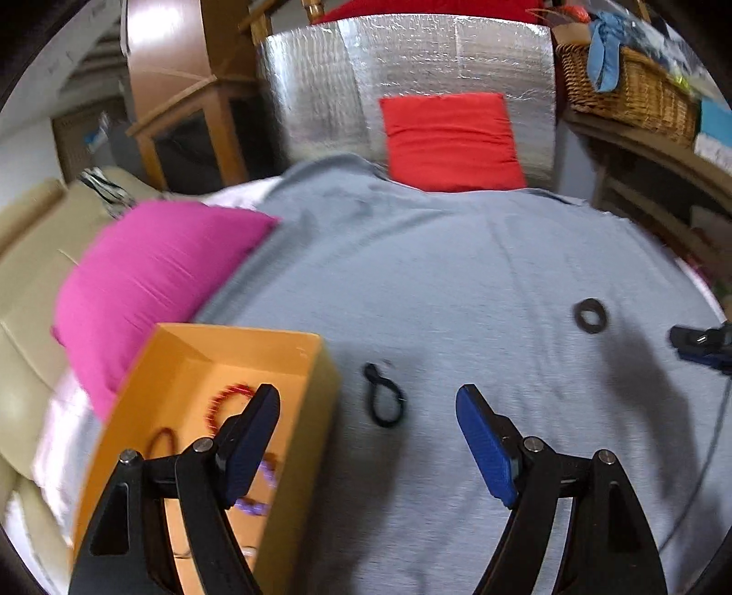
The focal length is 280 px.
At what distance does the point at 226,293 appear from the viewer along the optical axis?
0.350 metres

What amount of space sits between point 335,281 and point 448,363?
18.5cm

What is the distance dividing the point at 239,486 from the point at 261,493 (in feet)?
0.450

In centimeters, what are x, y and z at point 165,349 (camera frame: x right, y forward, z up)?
(-21.6, 24.6, -3.8)

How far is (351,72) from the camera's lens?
65.8 centimetres

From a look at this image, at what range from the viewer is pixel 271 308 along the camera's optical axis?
340 mm

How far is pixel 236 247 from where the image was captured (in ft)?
1.226

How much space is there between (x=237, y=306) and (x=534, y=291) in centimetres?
37.4

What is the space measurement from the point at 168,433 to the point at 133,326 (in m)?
0.132

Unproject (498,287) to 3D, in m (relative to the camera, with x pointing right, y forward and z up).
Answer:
(0.153, 0.300, 0.031)

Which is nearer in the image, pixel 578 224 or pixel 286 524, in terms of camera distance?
pixel 286 524

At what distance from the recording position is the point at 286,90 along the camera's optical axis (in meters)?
0.703

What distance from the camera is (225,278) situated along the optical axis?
0.357 meters

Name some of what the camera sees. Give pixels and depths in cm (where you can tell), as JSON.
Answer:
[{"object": "thin black band", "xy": [383, 403]}, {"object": "red cushion", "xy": [451, 142], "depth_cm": 65.8}, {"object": "purple bead bracelet", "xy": [260, 507]}, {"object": "dark bangle", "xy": [163, 442]}, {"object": "orange box", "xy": [293, 348], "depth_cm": 21.0}, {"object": "pink pillow", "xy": [151, 279], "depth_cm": 27.7}]

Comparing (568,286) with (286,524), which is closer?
(286,524)

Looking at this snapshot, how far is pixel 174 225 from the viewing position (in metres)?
0.333

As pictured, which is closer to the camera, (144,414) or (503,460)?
(503,460)

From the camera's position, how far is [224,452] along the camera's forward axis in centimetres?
6.7
